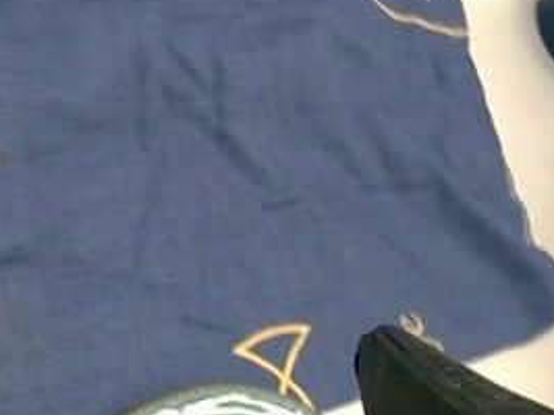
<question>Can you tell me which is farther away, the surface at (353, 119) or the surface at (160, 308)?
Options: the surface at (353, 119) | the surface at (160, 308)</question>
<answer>the surface at (353, 119)</answer>
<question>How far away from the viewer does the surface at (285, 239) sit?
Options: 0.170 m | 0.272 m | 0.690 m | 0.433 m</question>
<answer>0.433 m</answer>
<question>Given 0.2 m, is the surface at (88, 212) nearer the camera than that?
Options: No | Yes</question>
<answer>No</answer>
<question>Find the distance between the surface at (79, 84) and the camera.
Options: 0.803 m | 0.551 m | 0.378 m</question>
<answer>0.378 m</answer>
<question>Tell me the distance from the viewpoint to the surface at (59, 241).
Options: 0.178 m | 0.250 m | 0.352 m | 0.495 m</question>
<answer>0.352 m</answer>
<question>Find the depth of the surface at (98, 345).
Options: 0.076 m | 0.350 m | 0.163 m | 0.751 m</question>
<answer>0.350 m</answer>
